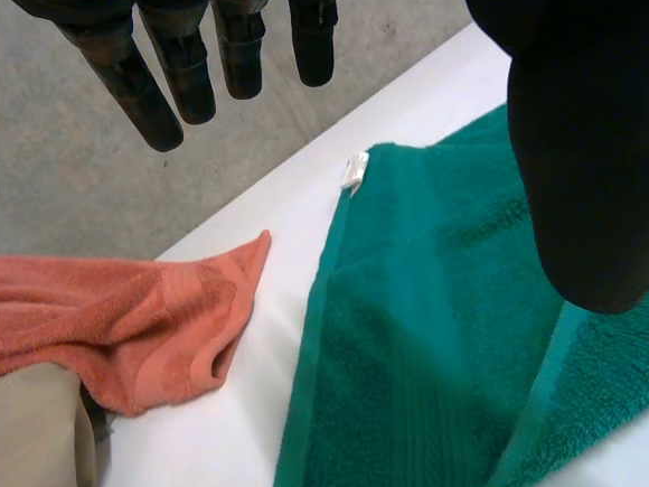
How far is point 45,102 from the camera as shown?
0.551 metres

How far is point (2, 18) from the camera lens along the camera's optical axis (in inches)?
20.23

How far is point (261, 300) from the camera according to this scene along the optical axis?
365 mm

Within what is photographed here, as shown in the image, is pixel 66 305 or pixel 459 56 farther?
pixel 459 56

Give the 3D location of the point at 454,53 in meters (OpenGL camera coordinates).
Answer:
(0.201, 0.294, -0.678)

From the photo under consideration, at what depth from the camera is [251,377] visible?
0.951 feet

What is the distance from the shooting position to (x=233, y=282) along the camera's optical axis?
0.372 metres

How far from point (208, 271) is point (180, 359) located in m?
0.102

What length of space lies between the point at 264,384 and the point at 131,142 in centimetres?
45.8

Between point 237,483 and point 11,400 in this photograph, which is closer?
point 237,483

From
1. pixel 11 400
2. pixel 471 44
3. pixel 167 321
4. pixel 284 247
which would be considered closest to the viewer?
pixel 11 400

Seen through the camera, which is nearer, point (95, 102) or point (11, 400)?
point (11, 400)

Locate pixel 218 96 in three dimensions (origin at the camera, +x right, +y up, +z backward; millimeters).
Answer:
(-153, 212, -637)

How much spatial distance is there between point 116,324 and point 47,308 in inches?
2.64

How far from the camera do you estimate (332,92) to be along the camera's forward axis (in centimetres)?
71.3

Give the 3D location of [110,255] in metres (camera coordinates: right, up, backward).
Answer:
(-0.307, -0.018, -0.628)

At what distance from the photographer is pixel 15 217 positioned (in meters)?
0.568

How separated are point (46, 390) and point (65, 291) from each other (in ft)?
0.480

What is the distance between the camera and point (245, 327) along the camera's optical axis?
1.128ft

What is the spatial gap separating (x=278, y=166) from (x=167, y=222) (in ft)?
0.624

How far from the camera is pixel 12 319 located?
1.112ft

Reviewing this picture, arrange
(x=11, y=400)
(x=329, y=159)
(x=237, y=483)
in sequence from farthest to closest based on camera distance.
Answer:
1. (x=329, y=159)
2. (x=11, y=400)
3. (x=237, y=483)

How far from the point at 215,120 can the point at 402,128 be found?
28.3cm
